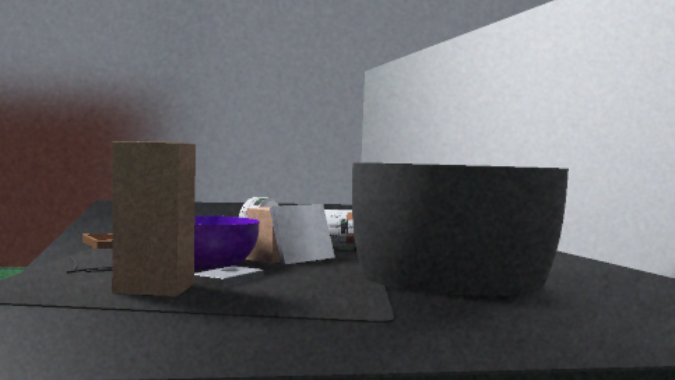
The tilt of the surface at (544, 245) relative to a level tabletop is 81°.
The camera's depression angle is 2°.
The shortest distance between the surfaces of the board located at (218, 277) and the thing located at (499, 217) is 120 mm.
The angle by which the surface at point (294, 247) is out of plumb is 18°.
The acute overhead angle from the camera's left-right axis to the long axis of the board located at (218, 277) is 63°.
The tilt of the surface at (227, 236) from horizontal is 83°.
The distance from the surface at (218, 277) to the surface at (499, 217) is 314 mm.
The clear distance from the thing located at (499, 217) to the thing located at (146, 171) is 197 mm.
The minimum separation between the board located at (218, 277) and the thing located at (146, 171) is 8 mm.
